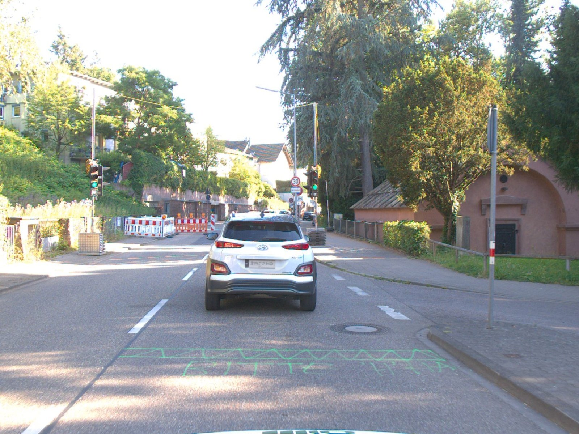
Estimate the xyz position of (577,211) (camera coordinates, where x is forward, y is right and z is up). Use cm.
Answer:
(2615, 1275, 25)

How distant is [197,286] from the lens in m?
12.4

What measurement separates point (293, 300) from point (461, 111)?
41.3ft

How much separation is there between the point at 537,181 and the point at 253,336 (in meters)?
22.4

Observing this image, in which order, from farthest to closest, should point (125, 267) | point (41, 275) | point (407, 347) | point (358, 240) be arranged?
point (358, 240) > point (125, 267) > point (41, 275) > point (407, 347)

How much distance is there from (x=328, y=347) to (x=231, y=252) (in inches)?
93.6

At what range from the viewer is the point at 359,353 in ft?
22.1

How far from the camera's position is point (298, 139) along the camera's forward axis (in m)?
38.2

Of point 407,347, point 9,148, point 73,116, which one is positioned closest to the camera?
point 407,347

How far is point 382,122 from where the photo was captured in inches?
823

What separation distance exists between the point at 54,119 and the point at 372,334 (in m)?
52.5

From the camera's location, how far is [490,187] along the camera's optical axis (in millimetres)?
26369

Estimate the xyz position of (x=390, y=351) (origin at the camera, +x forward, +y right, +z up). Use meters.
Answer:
(6.79, 1.17, -1.49)

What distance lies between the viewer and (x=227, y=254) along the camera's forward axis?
870 cm

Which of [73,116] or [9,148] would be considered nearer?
[9,148]

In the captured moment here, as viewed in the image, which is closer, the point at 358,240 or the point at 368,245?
the point at 368,245

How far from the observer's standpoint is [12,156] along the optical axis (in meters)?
39.8

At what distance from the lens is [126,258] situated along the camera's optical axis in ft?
67.3

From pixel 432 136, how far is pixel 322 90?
76.3 ft

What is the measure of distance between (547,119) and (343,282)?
21.8ft

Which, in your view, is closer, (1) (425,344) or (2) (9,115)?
(1) (425,344)

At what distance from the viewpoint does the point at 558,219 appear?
26.7 m

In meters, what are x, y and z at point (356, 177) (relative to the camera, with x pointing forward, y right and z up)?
(44.76, 5.16, 2.89)
